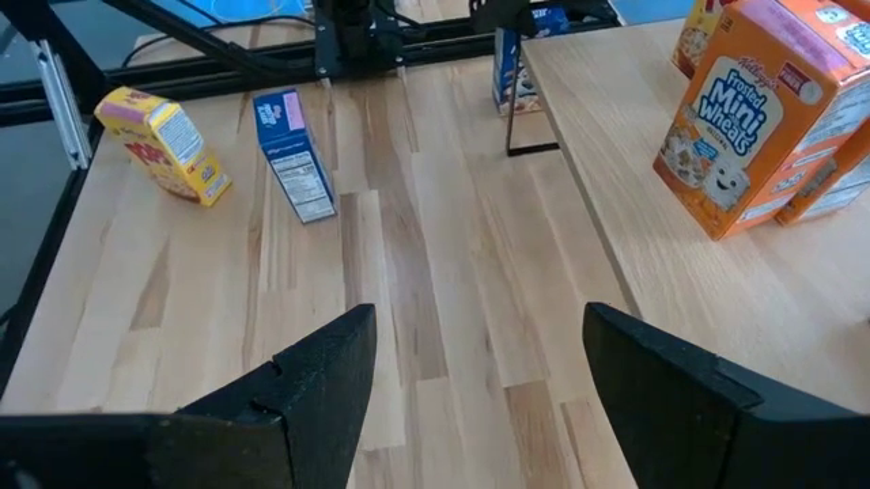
Keeping the blue cereal box at x=286, y=137 where it is, which way must the orange cereal box at x=838, y=182 be moved to reach it, right or left? left
Is the blue cereal box at x=286, y=137 farther from or closer to the camera than the orange cereal box at x=838, y=182? State which. farther
Looking at this image, is the blue cereal box at x=286, y=137 too wide for a gripper whose fingers open to 2 cm? yes
